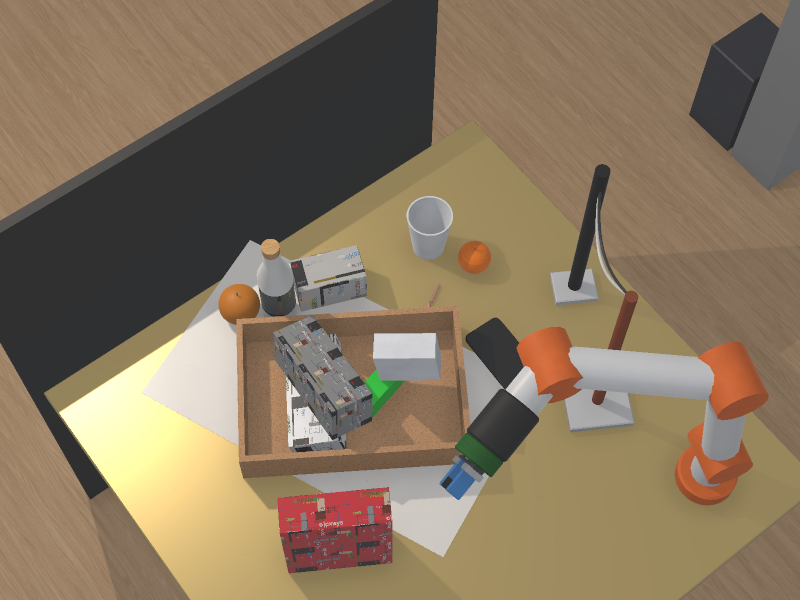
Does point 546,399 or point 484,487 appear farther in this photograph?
point 484,487

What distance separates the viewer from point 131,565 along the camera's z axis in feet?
10.004

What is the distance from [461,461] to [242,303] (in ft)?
1.932

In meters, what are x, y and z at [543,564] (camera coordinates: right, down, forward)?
(0.232, 0.428, 2.219)

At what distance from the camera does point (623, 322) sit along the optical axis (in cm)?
206.2

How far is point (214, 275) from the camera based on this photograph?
2716 millimetres

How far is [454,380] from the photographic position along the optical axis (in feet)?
7.764

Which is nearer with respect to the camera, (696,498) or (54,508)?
(696,498)

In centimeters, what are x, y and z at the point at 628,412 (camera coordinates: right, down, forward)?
(38.8, 19.1, 232.8)

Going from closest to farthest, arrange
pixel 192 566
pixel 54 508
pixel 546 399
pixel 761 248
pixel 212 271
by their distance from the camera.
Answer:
1. pixel 546 399
2. pixel 192 566
3. pixel 212 271
4. pixel 54 508
5. pixel 761 248

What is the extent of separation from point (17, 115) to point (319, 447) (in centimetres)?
176.1

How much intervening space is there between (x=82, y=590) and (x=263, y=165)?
111.1cm

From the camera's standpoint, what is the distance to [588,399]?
92.09 inches

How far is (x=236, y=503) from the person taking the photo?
7.428 ft

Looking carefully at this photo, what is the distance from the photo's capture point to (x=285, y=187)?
263.8cm

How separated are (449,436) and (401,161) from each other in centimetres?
76.1

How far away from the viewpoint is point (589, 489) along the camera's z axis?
2279 mm
